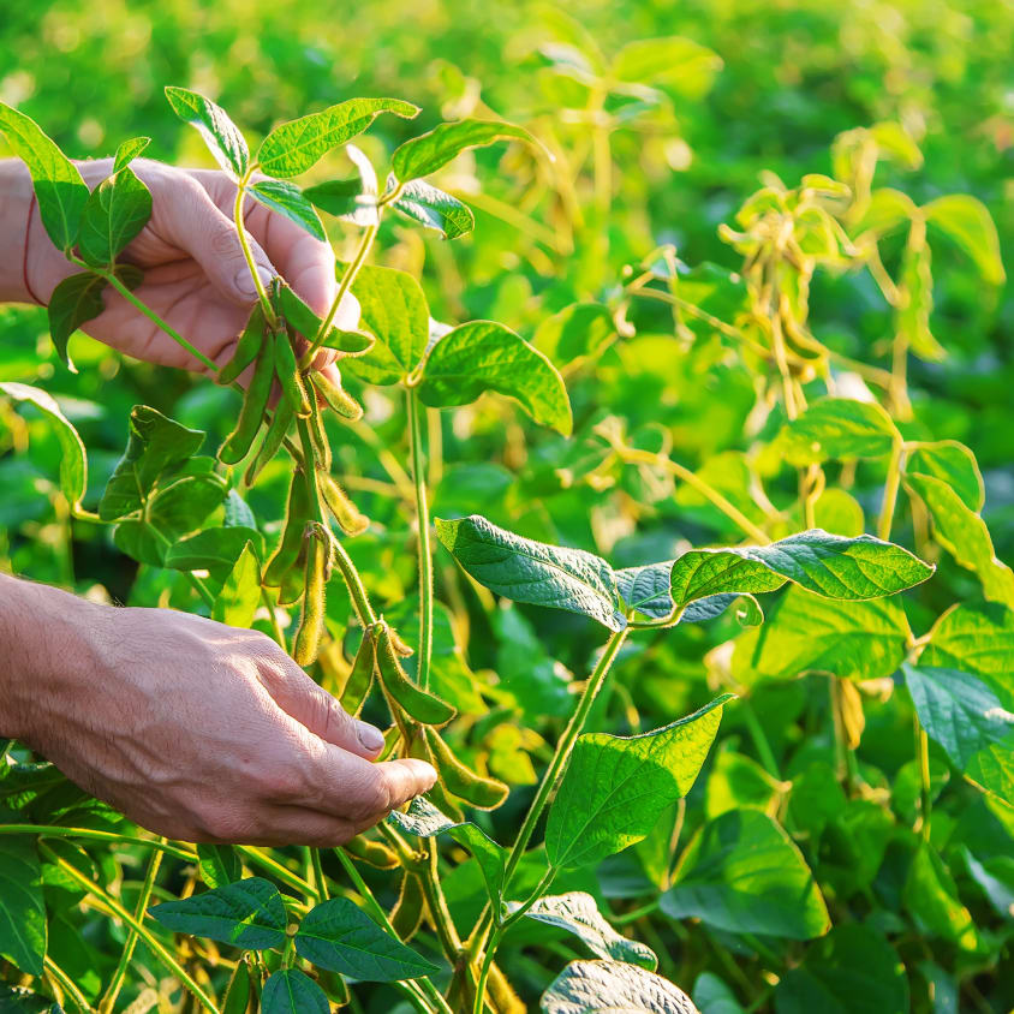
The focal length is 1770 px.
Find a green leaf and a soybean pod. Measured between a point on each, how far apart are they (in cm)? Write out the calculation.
Green leaf: pixel (800, 567), depth ≈ 59.1 cm
Soybean pod: pixel (312, 598), depth ≈ 64.1 cm
Offset across the image ≈ 16.9 cm
Depth offset = 64.1 - 59.1 = 5.0 cm
Straight-line distance = sqrt(offset across the image^2 + depth offset^2) = sqrt(16.9^2 + 5.0^2) = 17.6 cm
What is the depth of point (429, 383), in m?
0.71
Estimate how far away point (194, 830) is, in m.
0.61
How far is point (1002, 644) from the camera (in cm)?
70.3
